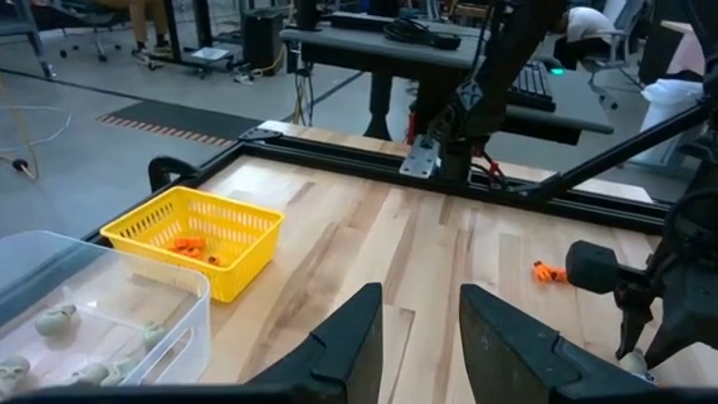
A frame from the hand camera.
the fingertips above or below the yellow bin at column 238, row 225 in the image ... Below.
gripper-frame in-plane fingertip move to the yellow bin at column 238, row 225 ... Left: 18.7 centimetres and down: 10.5 centimetres.
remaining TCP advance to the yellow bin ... 35.9 centimetres.
